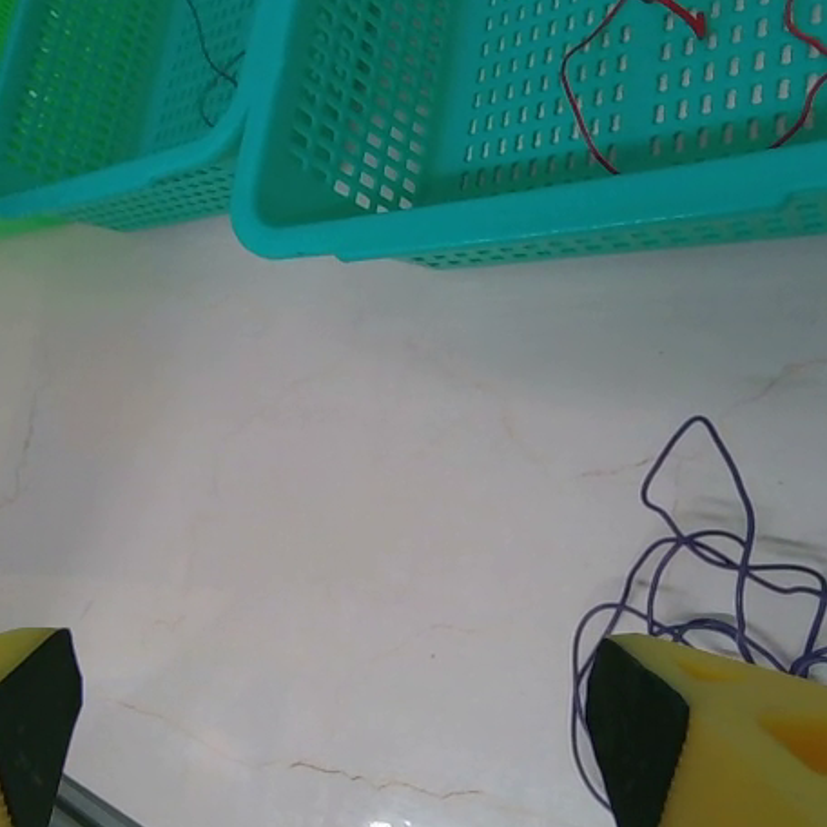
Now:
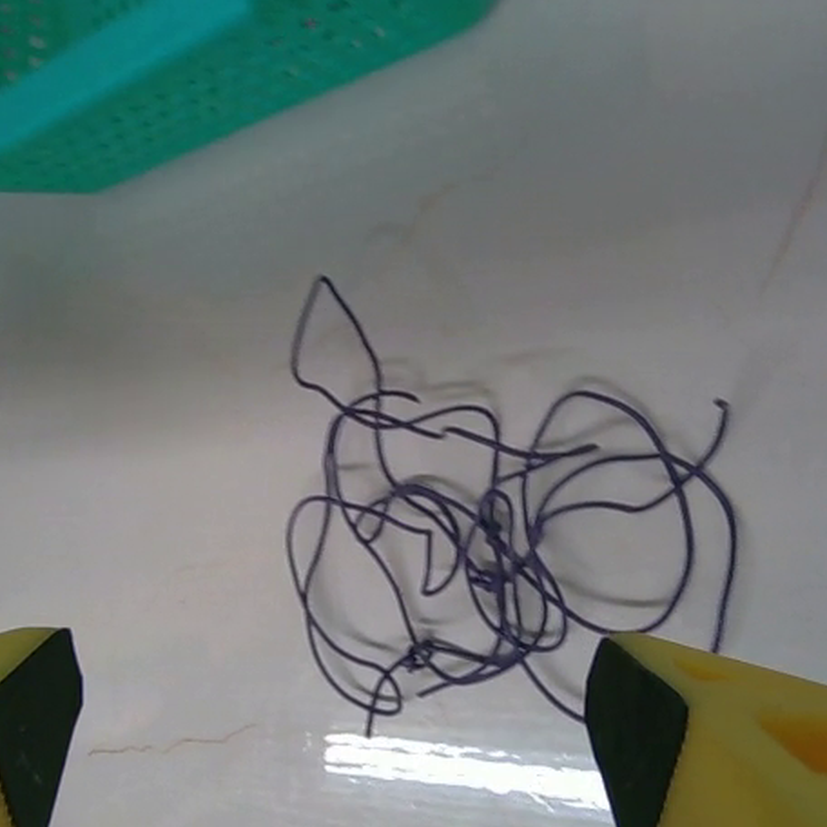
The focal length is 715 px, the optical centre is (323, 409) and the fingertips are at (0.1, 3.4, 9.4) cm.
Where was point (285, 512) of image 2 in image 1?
[579, 608]
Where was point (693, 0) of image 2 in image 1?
out of view
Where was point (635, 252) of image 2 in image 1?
out of view
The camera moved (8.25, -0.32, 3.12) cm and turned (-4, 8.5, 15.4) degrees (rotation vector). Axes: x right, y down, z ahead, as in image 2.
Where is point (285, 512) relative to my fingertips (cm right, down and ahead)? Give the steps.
In image 1: (579, 608)
Lens distortion: small
With the camera's turn undone = (579, 608) rotated by (4, -8.5, -15.4) degrees = (497, 491)
Parallax in x = 497 − 285 = 212 px
Pixels from centre = 497 − 323 = 174 px
Depth = (focal length × move right − pixels from centre × move ahead) ÷ parallax = (715 × 8.25 − 174 × 3.12) ÷ 212 = (5898.75 − 542.88) ÷ 212 = 5355.87 ÷ 212 = 25.3 cm
Right of the camera = (x − centre x) × depth ÷ focal length = (285 − 323) × 25.3 ÷ 715 = -1.3 cm
Down from the camera = (y − centre y) × depth ÷ focal length = (512 − 409) × 25.3 ÷ 715 = 3.6 cm
Offset = (right, down, depth) − fingertips = (-1.3, 3.6, 25.3) − (0.1, 3.4, 9.4) = (-1.4, 0.2, 15.9) cm
Is that point where the fingertips would close? no
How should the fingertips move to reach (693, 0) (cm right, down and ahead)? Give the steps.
In image 1: out of view, so can't triangulate
Estimated depth ≈ 19.6 cm
Right of the camera ≈ 10.3 cm
Down from the camera ≈ -11.4 cm
Offset = (right, down, depth) − fingertips = (10.3, -11.4, 19.6) − (0.1, 3.4, 9.4) = (10.2, -14.8, 10.2) cm
Is that point where the fingertips would close? no
